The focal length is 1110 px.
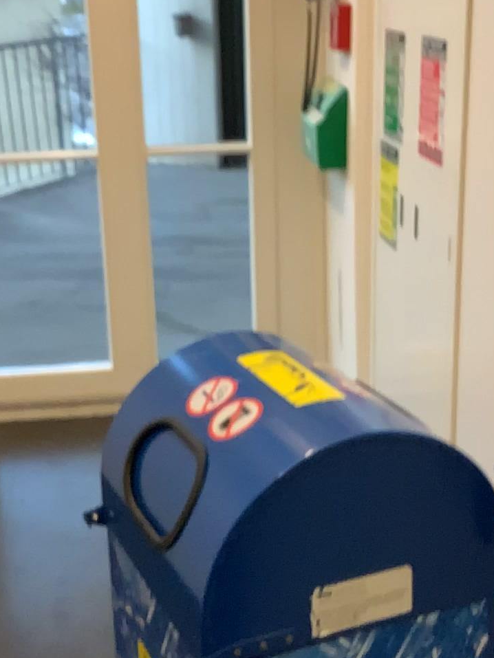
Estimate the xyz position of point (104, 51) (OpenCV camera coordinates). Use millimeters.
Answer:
(-468, -909, 3611)

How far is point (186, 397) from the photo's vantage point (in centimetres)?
134

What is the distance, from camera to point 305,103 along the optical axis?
3.76 metres

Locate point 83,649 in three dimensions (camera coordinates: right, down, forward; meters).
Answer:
(-0.39, 0.77, 2.65)

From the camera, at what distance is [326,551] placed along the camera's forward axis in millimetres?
1169

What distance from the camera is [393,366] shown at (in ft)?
10.5

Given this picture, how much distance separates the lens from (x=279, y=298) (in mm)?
3995

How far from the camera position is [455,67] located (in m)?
2.46

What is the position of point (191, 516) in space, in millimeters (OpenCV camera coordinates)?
(-58, 197, 1165)

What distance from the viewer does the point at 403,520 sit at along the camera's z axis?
3.93 feet

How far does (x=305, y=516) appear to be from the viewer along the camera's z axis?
1146 mm

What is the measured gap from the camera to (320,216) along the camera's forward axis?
3806mm
